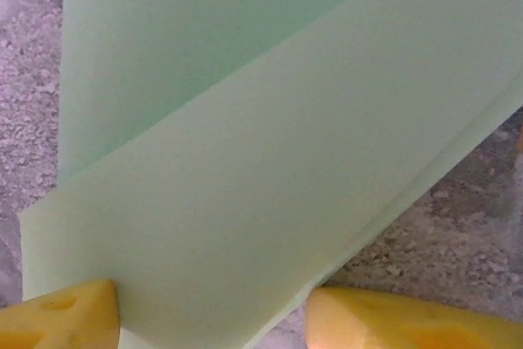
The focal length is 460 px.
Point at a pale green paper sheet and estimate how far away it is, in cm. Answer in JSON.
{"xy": [229, 206], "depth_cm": 8.3}
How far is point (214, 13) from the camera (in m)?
0.07
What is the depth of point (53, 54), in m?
0.09
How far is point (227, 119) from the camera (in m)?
0.08
